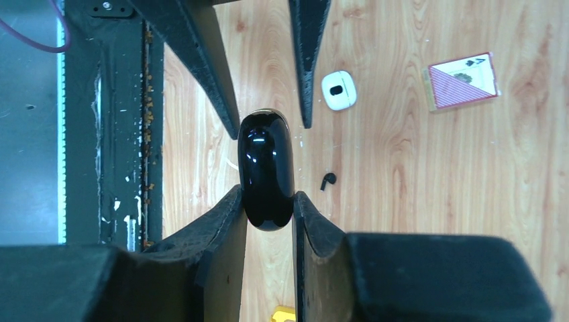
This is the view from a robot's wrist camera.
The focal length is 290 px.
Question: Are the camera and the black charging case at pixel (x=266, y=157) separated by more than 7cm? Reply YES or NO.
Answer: YES

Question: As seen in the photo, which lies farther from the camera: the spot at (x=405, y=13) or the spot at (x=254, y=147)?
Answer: the spot at (x=405, y=13)

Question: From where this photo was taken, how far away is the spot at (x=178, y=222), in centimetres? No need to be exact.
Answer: 44cm

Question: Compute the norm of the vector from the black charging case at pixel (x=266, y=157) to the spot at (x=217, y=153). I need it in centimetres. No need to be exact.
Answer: 34cm

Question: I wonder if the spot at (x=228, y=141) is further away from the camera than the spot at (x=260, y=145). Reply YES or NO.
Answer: YES

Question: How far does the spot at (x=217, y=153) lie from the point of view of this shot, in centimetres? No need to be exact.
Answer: 44cm

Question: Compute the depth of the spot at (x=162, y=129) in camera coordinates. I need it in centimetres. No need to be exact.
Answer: 45cm

